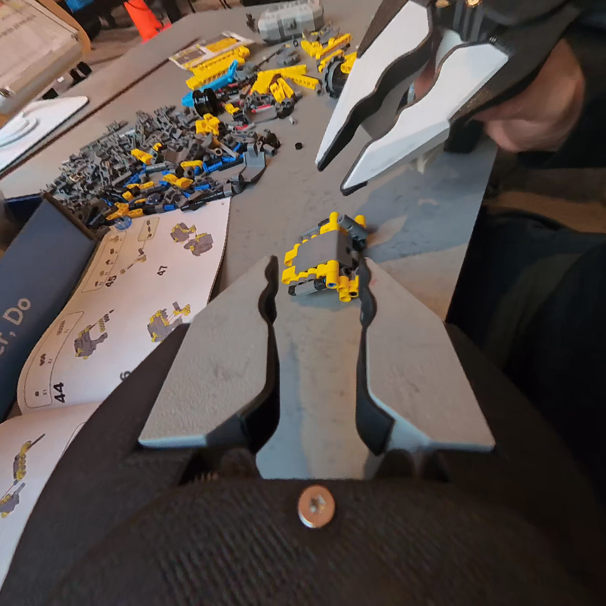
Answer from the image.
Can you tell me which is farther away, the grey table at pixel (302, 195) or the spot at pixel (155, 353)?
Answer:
grey table at pixel (302, 195)
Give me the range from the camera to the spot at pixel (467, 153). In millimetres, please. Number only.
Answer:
250
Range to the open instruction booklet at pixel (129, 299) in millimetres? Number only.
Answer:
238
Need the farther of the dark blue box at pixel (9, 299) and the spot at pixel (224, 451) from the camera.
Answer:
dark blue box at pixel (9, 299)
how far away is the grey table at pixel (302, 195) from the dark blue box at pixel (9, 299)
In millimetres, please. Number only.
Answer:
224
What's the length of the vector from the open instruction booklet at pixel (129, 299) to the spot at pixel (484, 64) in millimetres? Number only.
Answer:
265
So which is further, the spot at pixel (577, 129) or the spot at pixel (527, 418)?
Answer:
spot at pixel (577, 129)
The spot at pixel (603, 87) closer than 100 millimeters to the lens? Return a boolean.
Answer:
false
